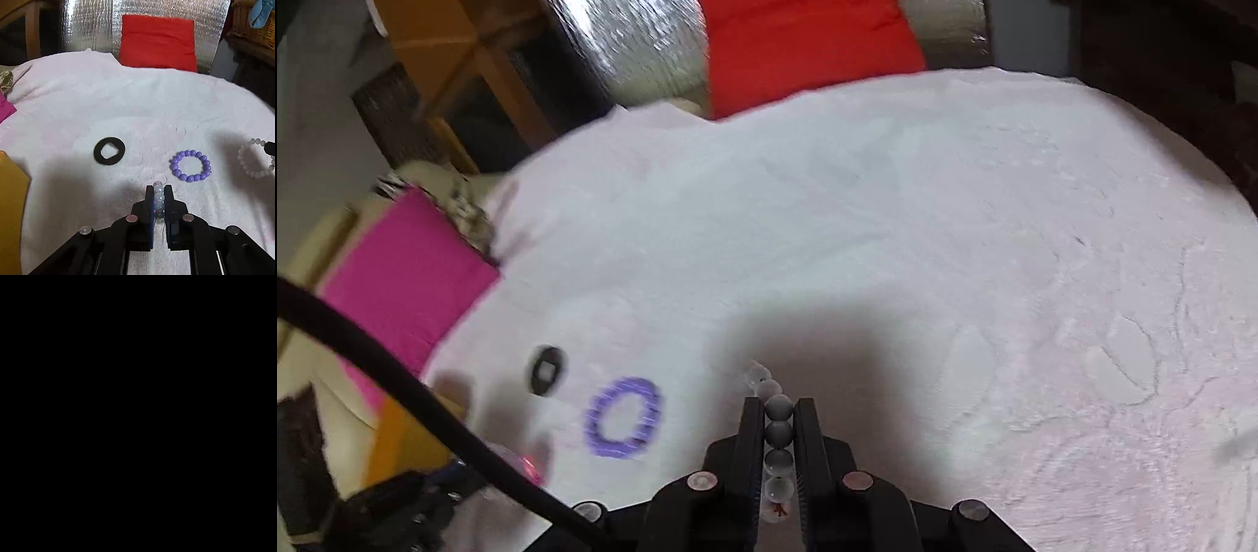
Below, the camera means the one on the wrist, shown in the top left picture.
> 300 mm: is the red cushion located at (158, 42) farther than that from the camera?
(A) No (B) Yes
B
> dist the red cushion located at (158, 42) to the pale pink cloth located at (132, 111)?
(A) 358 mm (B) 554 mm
B
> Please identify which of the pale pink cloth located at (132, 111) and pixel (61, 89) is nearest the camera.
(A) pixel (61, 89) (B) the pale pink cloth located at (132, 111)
B
